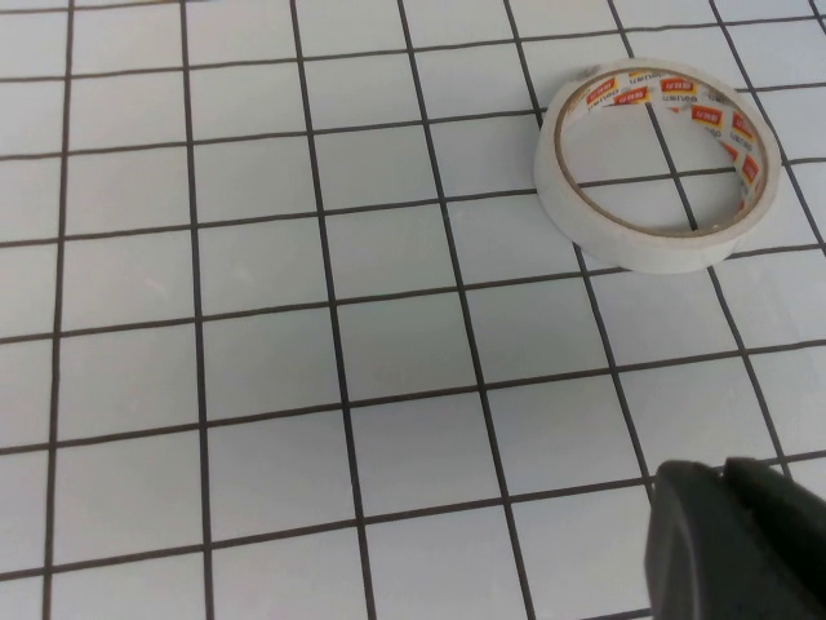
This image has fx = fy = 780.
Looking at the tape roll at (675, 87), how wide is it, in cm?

9.8

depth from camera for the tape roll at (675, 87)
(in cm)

35.8

